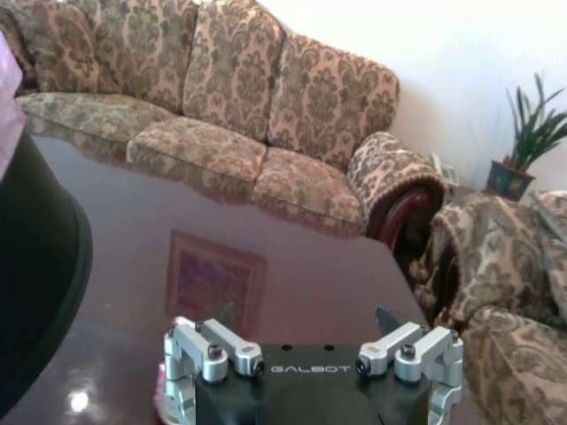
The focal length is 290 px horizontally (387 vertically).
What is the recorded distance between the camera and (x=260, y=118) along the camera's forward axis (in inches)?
70.88

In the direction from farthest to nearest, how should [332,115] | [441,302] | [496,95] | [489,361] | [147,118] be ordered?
[496,95]
[332,115]
[147,118]
[441,302]
[489,361]

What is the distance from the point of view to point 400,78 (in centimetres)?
203.1

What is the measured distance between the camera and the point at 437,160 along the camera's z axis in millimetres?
1977

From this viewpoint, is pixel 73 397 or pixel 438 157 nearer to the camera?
pixel 73 397

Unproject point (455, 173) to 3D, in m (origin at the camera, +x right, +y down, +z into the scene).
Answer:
(1.307, -0.251, 2.198)

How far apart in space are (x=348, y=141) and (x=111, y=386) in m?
1.642

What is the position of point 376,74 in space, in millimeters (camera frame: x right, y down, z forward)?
(556, -658, 1765)

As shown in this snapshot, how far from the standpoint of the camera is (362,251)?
89.0 centimetres

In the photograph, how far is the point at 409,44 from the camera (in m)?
1.974

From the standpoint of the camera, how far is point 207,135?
4.895ft

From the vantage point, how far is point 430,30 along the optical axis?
1949 millimetres

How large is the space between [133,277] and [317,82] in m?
1.482

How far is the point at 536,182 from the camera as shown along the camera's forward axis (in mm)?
2148

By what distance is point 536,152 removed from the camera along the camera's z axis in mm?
1882

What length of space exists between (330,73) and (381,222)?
0.812 meters

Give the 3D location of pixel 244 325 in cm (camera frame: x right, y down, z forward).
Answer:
(-7.5, 14.9, 52.9)

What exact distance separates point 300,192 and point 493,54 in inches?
67.02

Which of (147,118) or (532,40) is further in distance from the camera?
(532,40)

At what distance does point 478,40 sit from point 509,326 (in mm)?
1689

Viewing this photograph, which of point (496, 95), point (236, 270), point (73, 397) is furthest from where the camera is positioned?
point (496, 95)

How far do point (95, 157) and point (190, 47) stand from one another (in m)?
1.083

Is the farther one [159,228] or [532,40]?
[532,40]
